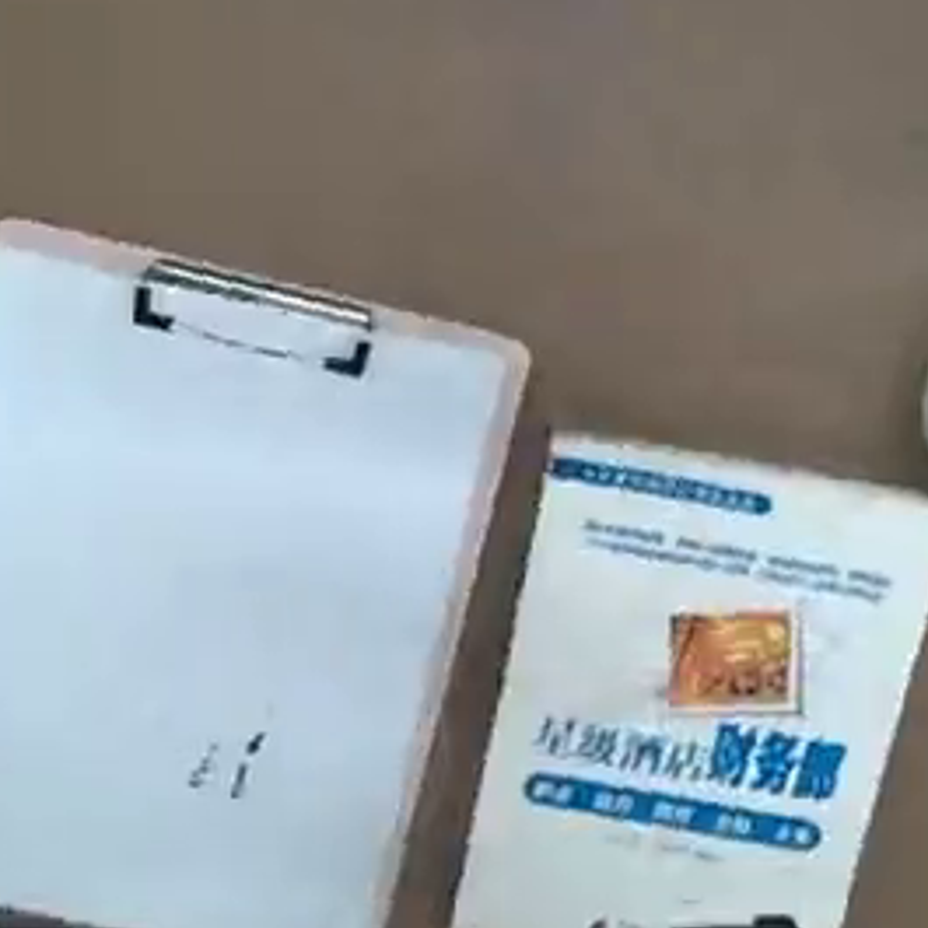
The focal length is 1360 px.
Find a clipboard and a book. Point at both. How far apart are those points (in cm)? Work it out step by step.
Clipboard: pixel (225, 474), depth ≈ 56.2 cm
Book: pixel (723, 614), depth ≈ 56.9 cm
Offset across the image ≈ 21.5 cm
Depth offset = 56.9 - 56.2 = 0.7 cm
Distance = √(offset across the image² + depth offset²) = √(21.5² + 0.7²) = 21.5 cm
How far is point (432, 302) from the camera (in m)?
0.55
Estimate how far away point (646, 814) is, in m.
0.60
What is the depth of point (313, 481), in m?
0.56
